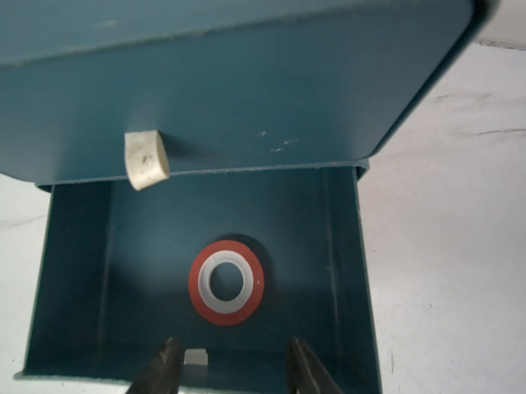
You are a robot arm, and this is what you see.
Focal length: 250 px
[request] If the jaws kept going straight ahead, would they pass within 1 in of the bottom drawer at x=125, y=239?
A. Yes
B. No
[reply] B.
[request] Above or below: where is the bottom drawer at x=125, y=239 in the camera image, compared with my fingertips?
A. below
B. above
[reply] B.
